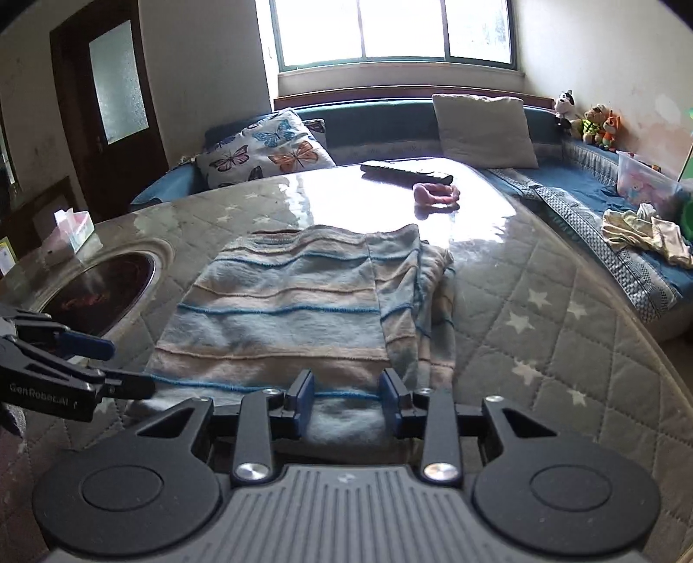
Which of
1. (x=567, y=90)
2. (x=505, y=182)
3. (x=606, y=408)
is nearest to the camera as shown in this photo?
(x=606, y=408)

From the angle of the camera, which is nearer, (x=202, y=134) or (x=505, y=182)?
(x=505, y=182)

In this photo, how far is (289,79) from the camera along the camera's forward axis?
2.068 m

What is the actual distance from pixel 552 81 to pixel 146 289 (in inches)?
112.87

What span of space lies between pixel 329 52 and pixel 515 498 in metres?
2.903

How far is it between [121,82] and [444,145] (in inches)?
99.17

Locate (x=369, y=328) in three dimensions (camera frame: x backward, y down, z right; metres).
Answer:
(-0.197, 0.018, 0.013)

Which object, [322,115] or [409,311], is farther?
[322,115]

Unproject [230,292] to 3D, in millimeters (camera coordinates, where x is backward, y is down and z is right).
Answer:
(-257, -6, -99)

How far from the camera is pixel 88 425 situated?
0.570ft

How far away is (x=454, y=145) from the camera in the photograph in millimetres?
1666

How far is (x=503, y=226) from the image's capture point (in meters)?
0.340

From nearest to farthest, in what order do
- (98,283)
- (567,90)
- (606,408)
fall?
(606,408), (98,283), (567,90)

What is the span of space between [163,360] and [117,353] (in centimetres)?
8.8

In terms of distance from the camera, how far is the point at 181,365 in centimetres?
19.8

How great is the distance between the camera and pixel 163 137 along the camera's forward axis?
67.25 inches

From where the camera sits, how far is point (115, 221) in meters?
0.568

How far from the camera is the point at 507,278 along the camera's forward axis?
0.864ft

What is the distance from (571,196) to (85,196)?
3265mm

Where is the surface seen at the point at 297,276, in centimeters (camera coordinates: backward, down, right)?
(-25.0, -1.8, -4.0)

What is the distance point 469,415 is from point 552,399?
0.127 m

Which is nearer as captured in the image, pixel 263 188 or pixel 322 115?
pixel 263 188

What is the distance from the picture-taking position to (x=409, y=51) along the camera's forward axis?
81.87 inches
